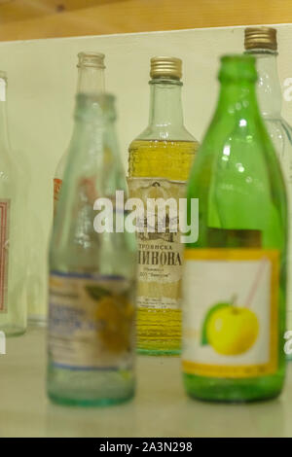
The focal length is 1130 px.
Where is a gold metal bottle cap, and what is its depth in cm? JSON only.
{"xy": [260, 38], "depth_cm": 95.5}
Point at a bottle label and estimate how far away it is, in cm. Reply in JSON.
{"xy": [159, 247], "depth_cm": 97.6}
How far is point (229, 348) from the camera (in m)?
0.773
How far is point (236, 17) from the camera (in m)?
1.124
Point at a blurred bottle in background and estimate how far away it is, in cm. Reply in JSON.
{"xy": [91, 271], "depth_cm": 76.6}
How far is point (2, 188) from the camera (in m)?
1.137
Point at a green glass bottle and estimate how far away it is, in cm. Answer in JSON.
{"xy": [236, 251], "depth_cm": 77.7}
